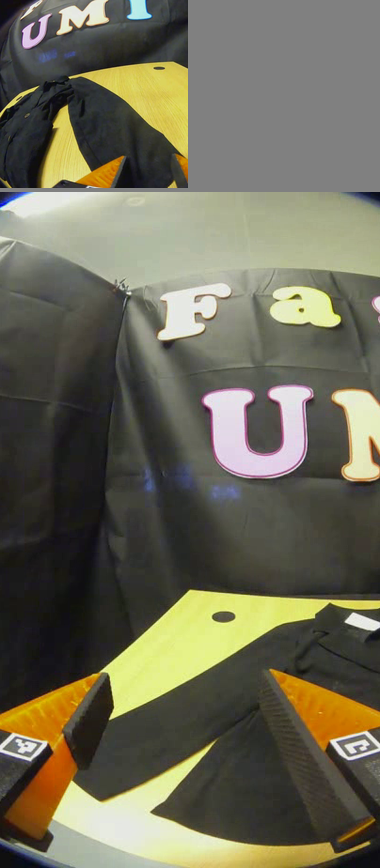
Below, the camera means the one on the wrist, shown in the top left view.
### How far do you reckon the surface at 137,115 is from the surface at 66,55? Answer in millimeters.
744

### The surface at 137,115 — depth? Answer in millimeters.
202

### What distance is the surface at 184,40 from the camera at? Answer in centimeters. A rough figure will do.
62

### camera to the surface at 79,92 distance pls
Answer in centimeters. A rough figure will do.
35

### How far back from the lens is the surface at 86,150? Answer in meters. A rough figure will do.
0.16

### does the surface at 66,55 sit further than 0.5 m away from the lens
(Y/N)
Y

